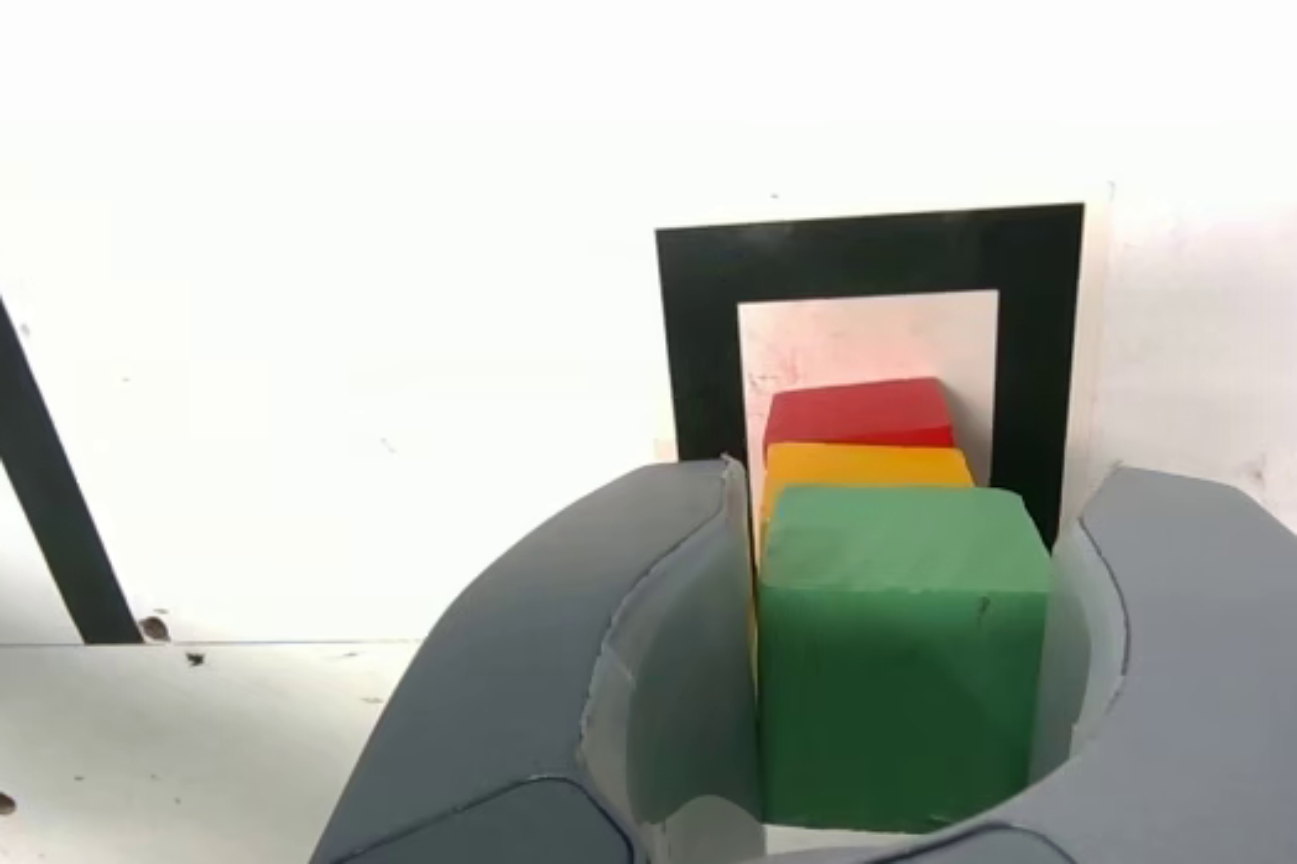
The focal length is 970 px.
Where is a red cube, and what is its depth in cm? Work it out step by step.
Location: (889, 409)
Opposite edges: (771, 412), (946, 412)
Apparent size = 946 − 771 = 175 px
Real size ≈ 4.1 cm
Distance from the camera = focal length × real size / apparent size = 970 × 4.1 / 175 = 22.7 cm
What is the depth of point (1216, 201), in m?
0.21
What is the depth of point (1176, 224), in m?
0.22
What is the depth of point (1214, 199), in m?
0.21
